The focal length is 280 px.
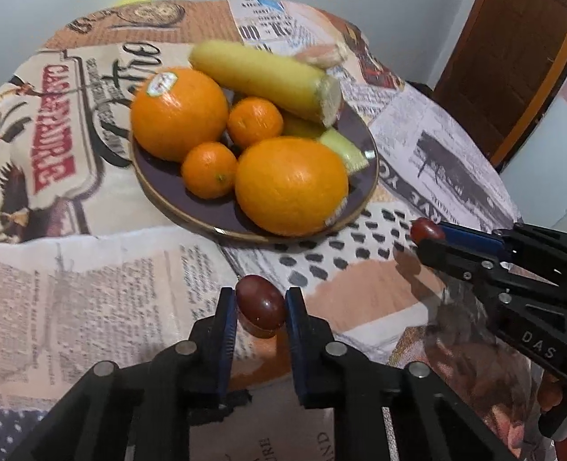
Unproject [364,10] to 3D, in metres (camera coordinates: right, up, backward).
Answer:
(0.487, 1.221, -1.128)

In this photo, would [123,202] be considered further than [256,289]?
Yes

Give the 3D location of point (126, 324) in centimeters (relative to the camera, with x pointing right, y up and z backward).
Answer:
(-7.8, -4.8, -11.6)

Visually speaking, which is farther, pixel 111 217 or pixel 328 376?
pixel 111 217

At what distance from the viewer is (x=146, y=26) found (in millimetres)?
308

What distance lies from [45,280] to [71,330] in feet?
0.121

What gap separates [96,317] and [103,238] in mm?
48

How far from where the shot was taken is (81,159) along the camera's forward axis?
150mm

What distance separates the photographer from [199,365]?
0.071m

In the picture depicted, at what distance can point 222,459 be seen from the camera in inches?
3.56

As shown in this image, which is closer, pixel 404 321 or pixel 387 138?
pixel 404 321

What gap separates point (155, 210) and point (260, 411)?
0.416ft

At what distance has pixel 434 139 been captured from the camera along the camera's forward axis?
0.284 m

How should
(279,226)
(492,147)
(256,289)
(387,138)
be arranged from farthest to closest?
(492,147)
(387,138)
(279,226)
(256,289)

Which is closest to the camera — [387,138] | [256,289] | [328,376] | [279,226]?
[328,376]

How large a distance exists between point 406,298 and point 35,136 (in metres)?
0.312

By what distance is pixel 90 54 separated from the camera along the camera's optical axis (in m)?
0.247

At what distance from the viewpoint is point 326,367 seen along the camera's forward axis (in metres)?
0.074

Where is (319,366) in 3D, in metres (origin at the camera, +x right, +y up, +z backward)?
(0.011, -0.040, -0.074)

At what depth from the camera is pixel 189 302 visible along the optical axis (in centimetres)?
13.1

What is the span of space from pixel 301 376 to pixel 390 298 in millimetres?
107

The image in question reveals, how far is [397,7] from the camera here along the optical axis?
113.5 cm

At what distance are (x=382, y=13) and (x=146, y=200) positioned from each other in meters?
1.746
